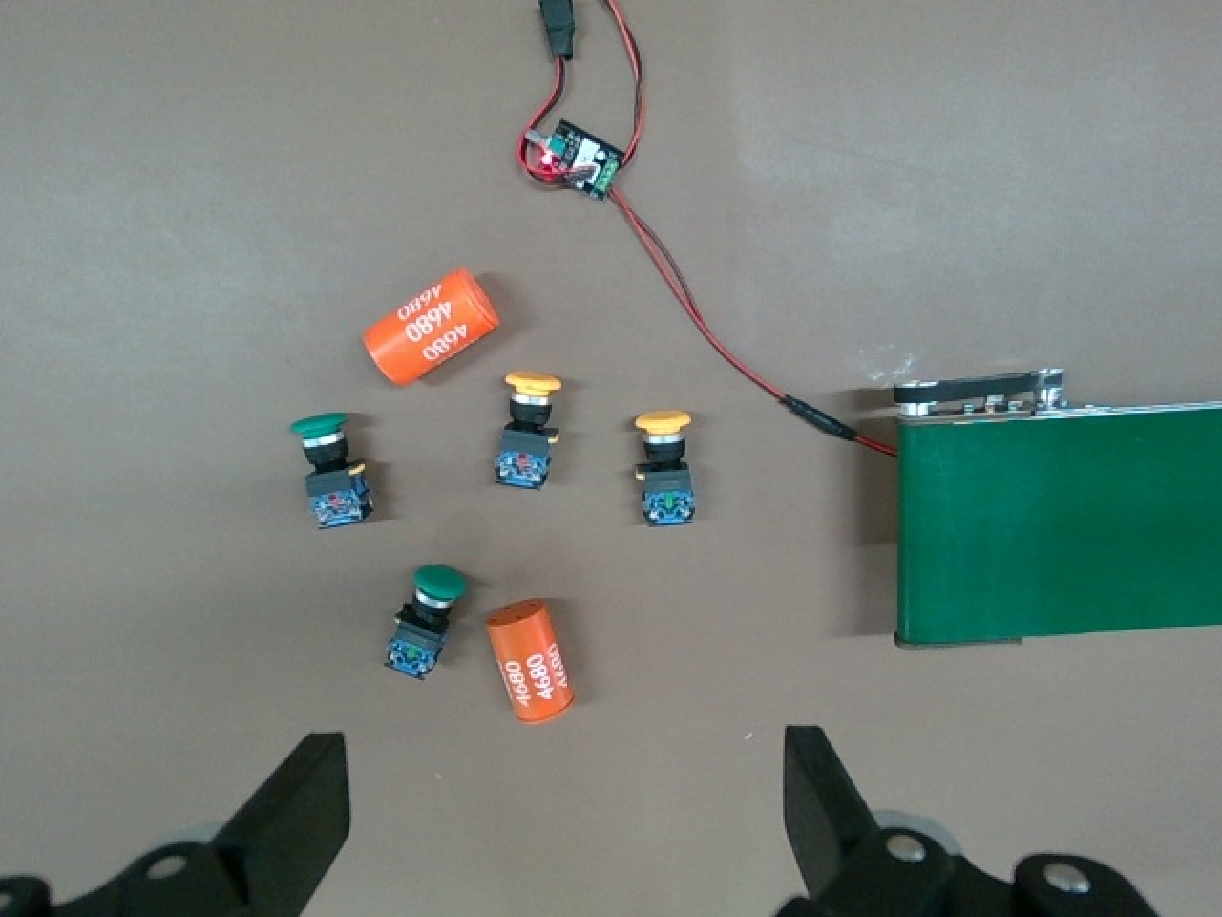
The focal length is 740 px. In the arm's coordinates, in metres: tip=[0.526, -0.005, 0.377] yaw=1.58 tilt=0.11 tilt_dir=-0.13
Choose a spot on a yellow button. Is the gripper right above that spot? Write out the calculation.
Yellow button: at (659, 421)
Spot straight below the gripper: (610, 447)
Gap right in the picture ≈ 0.034 m
Gap up in the picture ≈ 0.024 m
Picture right, in the arm's axes = (cos(yaw), sin(yaw)) = (cos(1.58), sin(1.58)) = (-0.009, 1.000)
Picture up, in the arm's axes = (-sin(yaw), cos(yaw)) = (-1.000, -0.009)
Move = gap right * picture right + gap up * picture up = 0.034 * (-0.009, 1.000) + 0.024 * (-1.000, -0.009) = (-0.024, 0.034) m
Target = tip + move = (0.526, -0.005) + (-0.024, 0.034) = (0.502, 0.029) m
Length of the move = sqrt((-0.024)^2 + 0.034^2) = 0.042 m
Lined up (within 0.02 m)? 0.042 >= 0.02, so no
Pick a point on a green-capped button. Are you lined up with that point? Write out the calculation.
Green-capped button: at (443, 583)
Spot straight below the gripper: (610, 447)
Gap right in the picture ≈ -0.124 m
Gap up in the picture ≈ -0.094 m
Picture right, in the arm's axes = (cos(yaw), sin(yaw)) = (cos(1.58), sin(1.58)) = (-0.009, 1.000)
Picture up, in the arm's axes = (-sin(yaw), cos(yaw)) = (-1.000, -0.009)
Move = gap right * picture right + gap up * picture up = -0.124 * (-0.009, 1.000) + (-0.094) * (-1.000, -0.009) = (0.095, -0.123) m
Target = tip + move = (0.526, -0.005) + (0.095, -0.123) = (0.621, -0.128) m
Length of the move = sqrt(0.095^2 + (-0.123)^2) = 0.155 m
Lined up (within 0.02 m)? 0.155 >= 0.02, so no
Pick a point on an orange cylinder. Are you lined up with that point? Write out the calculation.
Orange cylinder: at (447, 316)
Spot straight below the gripper: (610, 447)
Gap right in the picture ≈ -0.104 m
Gap up in the picture ≈ 0.097 m
Picture right, in the arm's axes = (cos(yaw), sin(yaw)) = (cos(1.58), sin(1.58)) = (-0.009, 1.000)
Picture up, in the arm's axes = (-sin(yaw), cos(yaw)) = (-1.000, -0.009)
Move = gap right * picture right + gap up * picture up = -0.104 * (-0.009, 1.000) + 0.097 * (-1.000, -0.009) = (-0.096, -0.105) m
Target = tip + move = (0.526, -0.005) + (-0.096, -0.105) = (0.430, -0.110) m
Length of the move = sqrt((-0.096)^2 + (-0.105)^2) = 0.142 m
Lined up (within 0.02 m)? 0.142 >= 0.02, so no
